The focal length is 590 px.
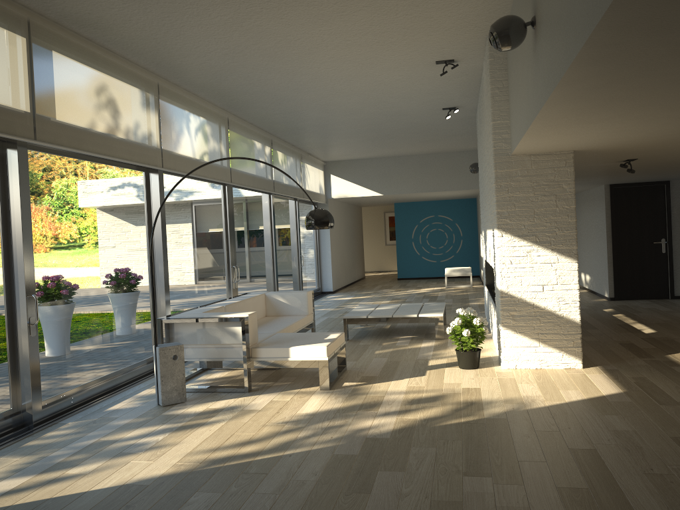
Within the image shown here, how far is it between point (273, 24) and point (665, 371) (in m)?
4.41

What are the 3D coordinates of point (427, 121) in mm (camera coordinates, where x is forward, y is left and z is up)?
(9284, -1377, 1990)

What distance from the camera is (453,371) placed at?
213 inches

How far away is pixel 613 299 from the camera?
388 inches

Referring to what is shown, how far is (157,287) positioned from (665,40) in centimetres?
515

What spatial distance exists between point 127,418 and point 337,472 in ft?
6.55

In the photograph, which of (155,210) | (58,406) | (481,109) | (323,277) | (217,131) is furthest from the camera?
(323,277)

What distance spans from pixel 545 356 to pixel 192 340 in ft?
10.4

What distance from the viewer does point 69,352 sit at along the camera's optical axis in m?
4.80

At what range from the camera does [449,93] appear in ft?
24.7

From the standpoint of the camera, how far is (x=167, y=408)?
15.2 feet

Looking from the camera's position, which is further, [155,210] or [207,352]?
[155,210]

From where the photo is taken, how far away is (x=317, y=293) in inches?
521

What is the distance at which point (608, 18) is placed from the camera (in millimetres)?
1942

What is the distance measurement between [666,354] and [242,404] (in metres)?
4.07

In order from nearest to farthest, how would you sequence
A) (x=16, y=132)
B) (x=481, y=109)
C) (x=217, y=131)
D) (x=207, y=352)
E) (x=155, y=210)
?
(x=16, y=132)
(x=207, y=352)
(x=155, y=210)
(x=481, y=109)
(x=217, y=131)

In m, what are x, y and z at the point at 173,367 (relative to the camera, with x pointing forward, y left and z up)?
(4.74, 1.34, -0.97)

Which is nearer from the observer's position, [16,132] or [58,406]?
[16,132]

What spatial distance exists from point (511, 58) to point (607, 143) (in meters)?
1.06

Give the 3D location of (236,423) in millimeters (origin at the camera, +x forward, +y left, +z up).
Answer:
(4174, 737, -1247)

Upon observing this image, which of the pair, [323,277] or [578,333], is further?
[323,277]

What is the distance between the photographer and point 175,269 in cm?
645

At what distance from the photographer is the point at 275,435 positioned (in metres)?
3.86
